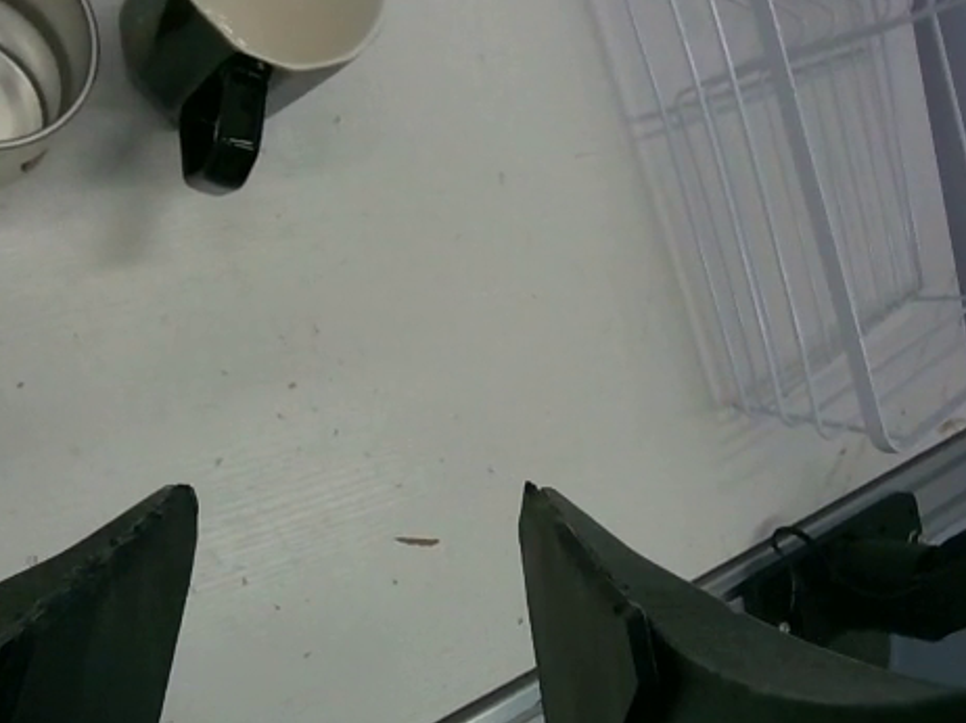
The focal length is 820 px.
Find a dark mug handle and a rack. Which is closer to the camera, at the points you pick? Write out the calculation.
Dark mug handle: at (222, 115), depth ~ 27.2 cm
Rack: at (785, 70), depth ~ 41.4 cm
Comparison: 27.2 < 41.4
Closer to the camera: dark mug handle
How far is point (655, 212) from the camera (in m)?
0.513
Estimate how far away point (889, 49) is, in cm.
65.2
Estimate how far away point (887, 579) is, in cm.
51.7
